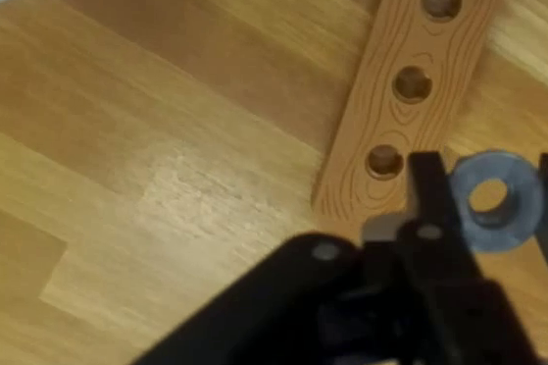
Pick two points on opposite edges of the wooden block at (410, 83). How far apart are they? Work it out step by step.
Actual size ~ 3.9 cm
Opposite edges: (360, 66), (461, 101)
Apparent size = sqrt((461 - 360)**2 + (101 - 66)**2) = 107 px
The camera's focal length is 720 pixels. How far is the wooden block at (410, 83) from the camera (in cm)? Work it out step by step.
Depth = focal length * actual size / apparent size = 720 * 3.9 / 107 = 26.2 cm
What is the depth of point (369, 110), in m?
0.259
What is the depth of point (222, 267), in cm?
27.7
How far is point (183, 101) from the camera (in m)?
0.257
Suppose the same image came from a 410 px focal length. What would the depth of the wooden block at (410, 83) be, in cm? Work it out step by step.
Depth = focal length * actual size / apparent size = 410 * 3.9 / 107 = 14.9 cm
